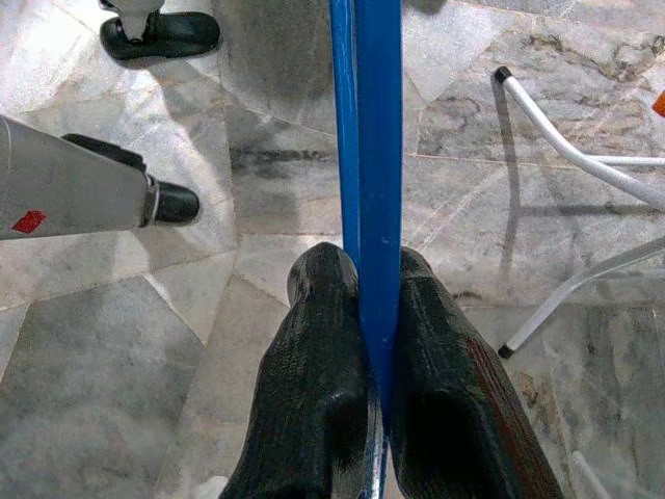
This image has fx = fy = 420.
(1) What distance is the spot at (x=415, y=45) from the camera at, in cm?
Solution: The camera is 79.8 centimeters from the spot at (x=415, y=45).
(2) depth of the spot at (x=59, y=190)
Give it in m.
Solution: About 0.282 meters from the camera.
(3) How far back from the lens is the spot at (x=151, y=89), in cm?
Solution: That's 71.5 centimeters.
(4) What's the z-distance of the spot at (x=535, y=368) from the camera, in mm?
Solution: The camera is 909 millimeters from the spot at (x=535, y=368).
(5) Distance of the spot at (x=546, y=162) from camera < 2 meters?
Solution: Yes.
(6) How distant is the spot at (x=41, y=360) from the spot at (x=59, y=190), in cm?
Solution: Close to 58.8 centimeters.
